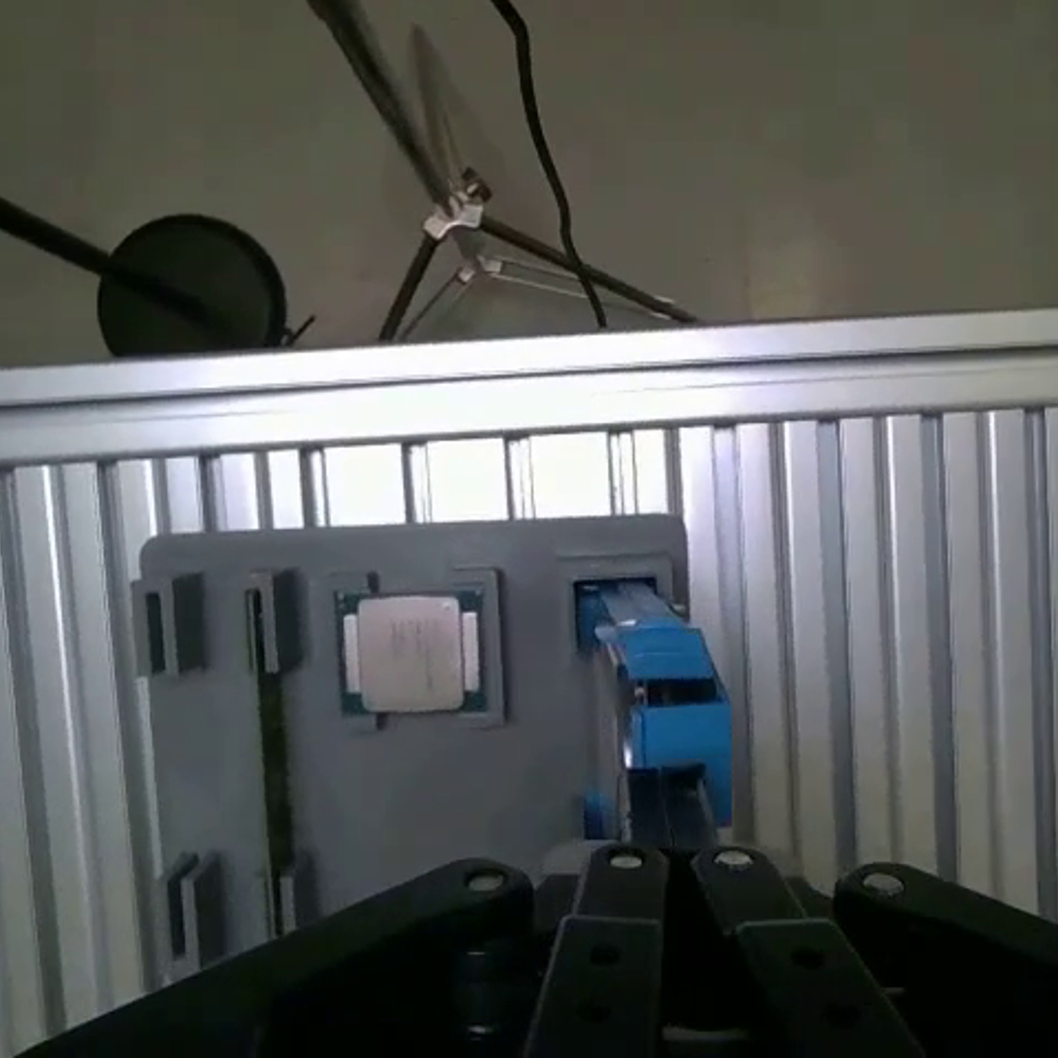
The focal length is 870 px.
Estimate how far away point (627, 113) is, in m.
1.140
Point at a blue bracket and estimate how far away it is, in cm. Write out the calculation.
Pixel: (682, 715)
Opposite edges: (632, 714), (718, 675)
Span in the image = sqrt((718 - 632)^2 + (714 - 675)^2) = 94 px
True span: about 2.0 cm
Depth = focal length * true span / span in the image = 870 * 2.0 / 94 = 18.5 cm
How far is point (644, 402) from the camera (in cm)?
33.1
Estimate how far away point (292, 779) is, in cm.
32.9
